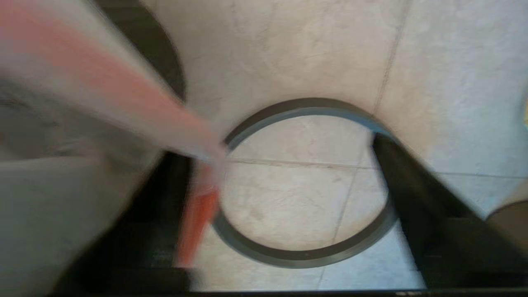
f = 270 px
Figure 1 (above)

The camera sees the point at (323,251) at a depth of 0.398 metres.
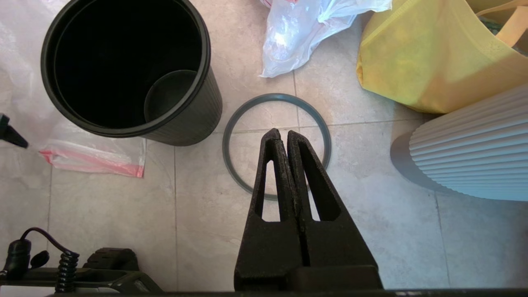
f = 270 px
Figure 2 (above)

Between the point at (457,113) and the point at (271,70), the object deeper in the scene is the point at (271,70).
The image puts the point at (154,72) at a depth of 0.630 metres.
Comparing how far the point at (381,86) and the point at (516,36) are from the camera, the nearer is the point at (516,36).
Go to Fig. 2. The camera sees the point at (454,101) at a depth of 0.460 metres.
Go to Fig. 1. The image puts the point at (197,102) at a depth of 0.277 metres.
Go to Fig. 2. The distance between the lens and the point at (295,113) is 0.645 metres.
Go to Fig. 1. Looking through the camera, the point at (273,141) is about 0.302 metres away.
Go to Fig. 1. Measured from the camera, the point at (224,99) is 0.275 metres away.
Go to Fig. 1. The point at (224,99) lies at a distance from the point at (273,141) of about 0.073 metres.
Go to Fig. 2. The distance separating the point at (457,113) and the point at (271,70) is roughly 0.379 metres.
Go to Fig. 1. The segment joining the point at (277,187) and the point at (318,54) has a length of 0.169 metres.
